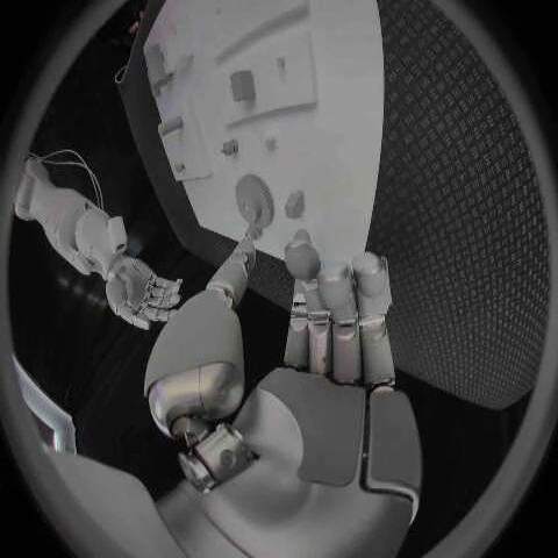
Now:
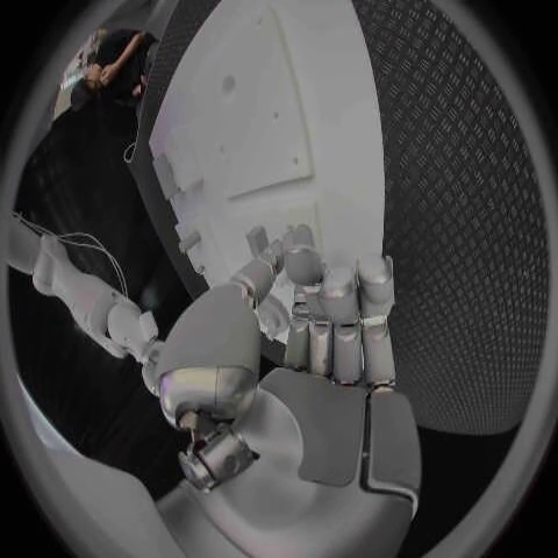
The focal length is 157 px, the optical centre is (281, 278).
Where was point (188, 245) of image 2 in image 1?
[169, 129]
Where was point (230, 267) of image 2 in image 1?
[211, 155]
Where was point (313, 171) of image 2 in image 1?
[309, 8]
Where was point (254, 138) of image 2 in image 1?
out of view
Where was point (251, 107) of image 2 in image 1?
out of view
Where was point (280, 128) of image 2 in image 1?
out of view
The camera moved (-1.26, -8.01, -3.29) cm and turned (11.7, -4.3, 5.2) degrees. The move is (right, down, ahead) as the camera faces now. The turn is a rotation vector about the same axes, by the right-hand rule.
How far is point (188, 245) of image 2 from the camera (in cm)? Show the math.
Same point in image 1: (169, 129)
Lens distortion: too large to triangulate
Estimated depth: about 22.5 cm
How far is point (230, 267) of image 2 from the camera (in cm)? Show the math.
Same point in image 1: (211, 155)
Lens distortion: too large to triangulate
Estimated depth: about 25.7 cm
